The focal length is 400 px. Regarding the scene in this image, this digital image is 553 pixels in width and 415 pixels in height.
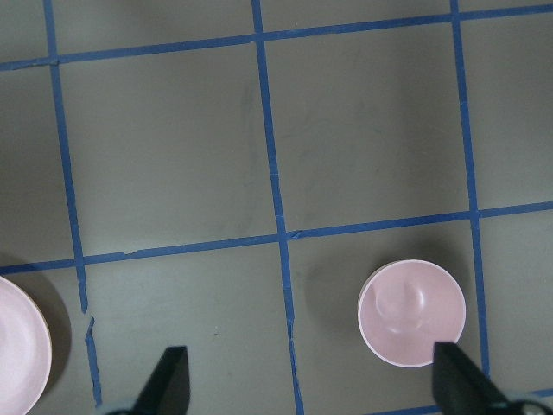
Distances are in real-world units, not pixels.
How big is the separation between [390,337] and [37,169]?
1.531 ft

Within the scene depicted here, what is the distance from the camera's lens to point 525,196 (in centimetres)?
49.1

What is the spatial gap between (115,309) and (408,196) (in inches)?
14.94

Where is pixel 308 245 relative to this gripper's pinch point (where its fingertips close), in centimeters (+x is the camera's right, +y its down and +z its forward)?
(2.6, -1.4, 32.6)

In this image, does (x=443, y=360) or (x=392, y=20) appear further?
(x=392, y=20)

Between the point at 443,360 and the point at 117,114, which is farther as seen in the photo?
the point at 117,114

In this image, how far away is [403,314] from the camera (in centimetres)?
49.4

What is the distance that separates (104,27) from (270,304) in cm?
38.2

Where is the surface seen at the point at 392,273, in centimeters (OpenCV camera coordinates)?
(14.0, 7.9, 48.9)

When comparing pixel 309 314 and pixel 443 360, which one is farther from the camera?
pixel 309 314

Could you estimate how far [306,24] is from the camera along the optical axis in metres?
0.473

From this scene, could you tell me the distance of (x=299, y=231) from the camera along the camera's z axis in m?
0.485

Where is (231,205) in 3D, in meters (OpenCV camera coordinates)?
(-0.056, -0.004, 0.481)

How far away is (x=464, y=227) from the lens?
49.2cm

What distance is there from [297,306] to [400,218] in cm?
16.5

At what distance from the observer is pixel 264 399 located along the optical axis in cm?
49.4

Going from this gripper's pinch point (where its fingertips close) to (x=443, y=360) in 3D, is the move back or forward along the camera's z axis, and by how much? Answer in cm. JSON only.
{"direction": "back", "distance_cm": 2.4}

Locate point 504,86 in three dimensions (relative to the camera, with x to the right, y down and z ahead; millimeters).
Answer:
(274, -147, 483)

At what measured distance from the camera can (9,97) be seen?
0.467 m

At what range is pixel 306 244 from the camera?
1.595ft

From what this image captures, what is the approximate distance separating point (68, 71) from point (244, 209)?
26.2cm

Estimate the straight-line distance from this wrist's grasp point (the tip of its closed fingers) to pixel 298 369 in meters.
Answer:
0.362

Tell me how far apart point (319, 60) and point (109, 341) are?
422 millimetres

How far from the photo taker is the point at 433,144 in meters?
0.484

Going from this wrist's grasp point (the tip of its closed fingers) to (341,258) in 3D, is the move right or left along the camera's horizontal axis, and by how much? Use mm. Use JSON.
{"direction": "right", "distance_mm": 66}
